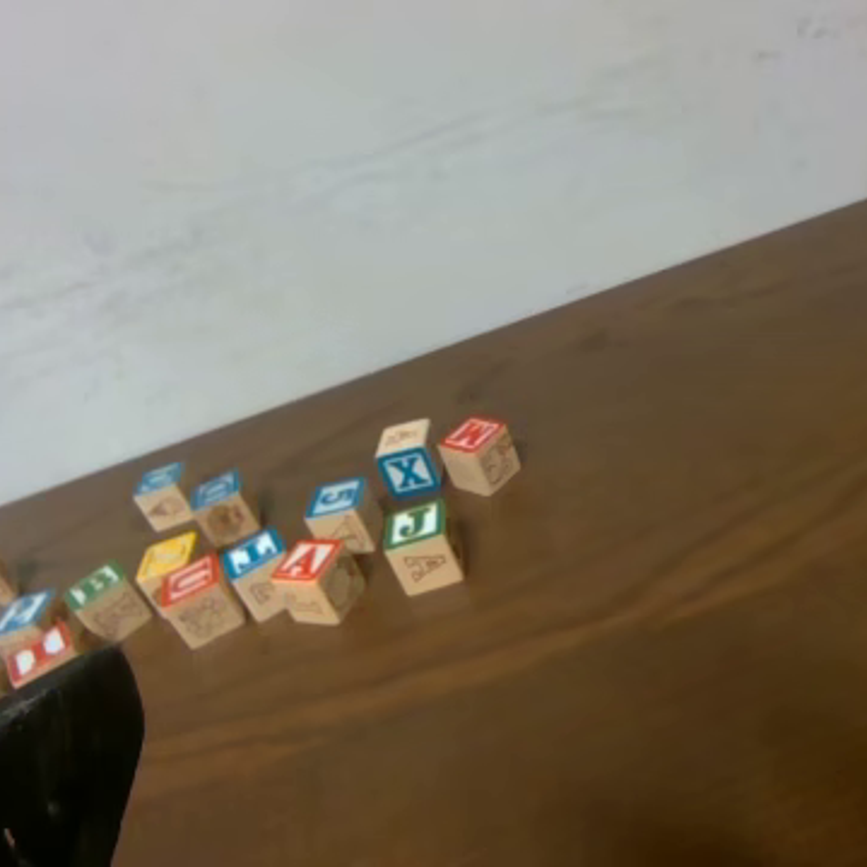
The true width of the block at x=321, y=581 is 3.8 centimetres.
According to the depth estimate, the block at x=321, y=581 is 37.0 centimetres from the camera.
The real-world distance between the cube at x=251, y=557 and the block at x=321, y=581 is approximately 5.2 centimetres.
